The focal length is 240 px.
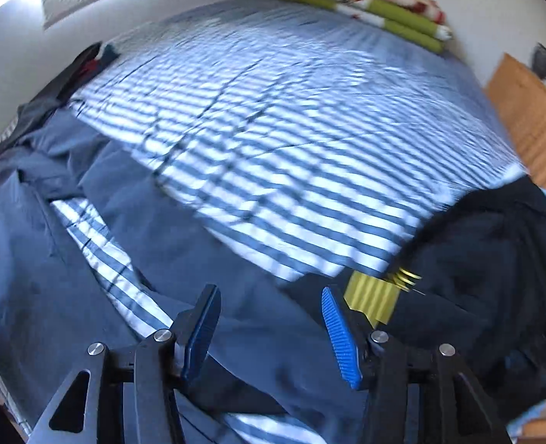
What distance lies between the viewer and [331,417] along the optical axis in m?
0.134

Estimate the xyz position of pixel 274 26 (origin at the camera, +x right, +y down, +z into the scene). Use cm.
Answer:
(0.6, -62.0, 58.0)

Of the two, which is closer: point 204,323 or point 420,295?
point 204,323

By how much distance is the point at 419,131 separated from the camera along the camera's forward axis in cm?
33.5

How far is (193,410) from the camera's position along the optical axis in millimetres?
142

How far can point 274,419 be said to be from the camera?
14.6 cm

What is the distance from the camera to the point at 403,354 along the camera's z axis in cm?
6.2

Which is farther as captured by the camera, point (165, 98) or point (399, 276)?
point (165, 98)

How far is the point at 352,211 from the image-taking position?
0.790 feet

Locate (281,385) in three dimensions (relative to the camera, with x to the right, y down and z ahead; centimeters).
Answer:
(0.6, 12.0, 14.8)

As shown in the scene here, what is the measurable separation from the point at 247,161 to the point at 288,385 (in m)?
0.221

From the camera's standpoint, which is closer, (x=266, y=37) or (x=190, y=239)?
(x=190, y=239)

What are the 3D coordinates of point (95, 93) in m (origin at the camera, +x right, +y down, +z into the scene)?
(-0.383, -0.281, 0.360)

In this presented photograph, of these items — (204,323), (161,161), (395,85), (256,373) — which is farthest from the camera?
(395,85)

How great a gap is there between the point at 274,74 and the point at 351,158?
8.99 inches

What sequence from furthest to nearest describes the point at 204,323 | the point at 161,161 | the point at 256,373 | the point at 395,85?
the point at 395,85
the point at 161,161
the point at 256,373
the point at 204,323

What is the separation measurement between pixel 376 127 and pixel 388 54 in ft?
1.671

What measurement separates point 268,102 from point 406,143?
0.215 meters

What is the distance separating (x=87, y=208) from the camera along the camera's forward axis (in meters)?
0.221

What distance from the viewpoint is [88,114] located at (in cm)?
31.9

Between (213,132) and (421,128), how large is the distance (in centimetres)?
34.4

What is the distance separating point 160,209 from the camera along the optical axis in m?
0.219

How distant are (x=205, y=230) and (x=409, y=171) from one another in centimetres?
26.4
